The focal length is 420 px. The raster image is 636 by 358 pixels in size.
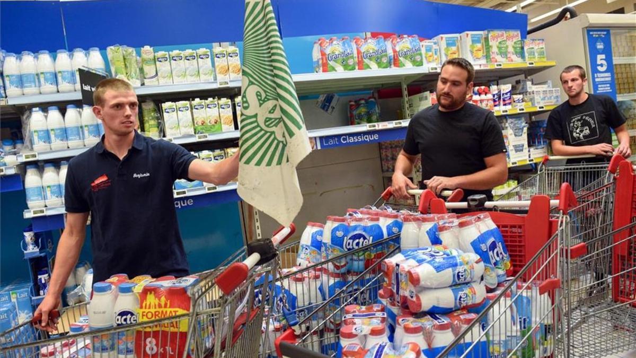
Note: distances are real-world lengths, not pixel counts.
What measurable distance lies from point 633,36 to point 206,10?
5.04 m

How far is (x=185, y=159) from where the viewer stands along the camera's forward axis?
1.83m

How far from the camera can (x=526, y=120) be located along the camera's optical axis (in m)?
4.84

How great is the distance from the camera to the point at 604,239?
2080 mm

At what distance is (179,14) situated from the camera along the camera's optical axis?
3.46 meters

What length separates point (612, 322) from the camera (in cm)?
189

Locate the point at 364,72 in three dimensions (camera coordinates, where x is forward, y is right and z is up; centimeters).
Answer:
(340, 38, 85)

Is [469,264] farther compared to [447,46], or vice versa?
[447,46]

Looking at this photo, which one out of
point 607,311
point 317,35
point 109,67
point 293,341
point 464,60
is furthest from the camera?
point 317,35

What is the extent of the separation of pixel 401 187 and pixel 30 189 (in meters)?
2.33

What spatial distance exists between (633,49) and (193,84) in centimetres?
525

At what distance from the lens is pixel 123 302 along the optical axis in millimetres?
1047

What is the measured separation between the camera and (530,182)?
3.43 m

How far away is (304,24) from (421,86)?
55.9 inches

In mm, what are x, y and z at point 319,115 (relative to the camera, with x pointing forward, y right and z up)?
(3979, 12, 595)

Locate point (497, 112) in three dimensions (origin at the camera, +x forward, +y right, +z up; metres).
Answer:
(4.02, 1.71, 0.64)

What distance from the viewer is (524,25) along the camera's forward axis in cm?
510

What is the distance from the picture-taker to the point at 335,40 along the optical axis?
3.42 meters

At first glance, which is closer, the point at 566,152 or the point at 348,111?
the point at 566,152

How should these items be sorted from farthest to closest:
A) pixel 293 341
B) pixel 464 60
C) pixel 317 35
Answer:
pixel 317 35 → pixel 464 60 → pixel 293 341

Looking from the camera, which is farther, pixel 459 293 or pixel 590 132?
pixel 590 132

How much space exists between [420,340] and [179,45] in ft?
10.3

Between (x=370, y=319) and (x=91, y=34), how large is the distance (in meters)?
3.19
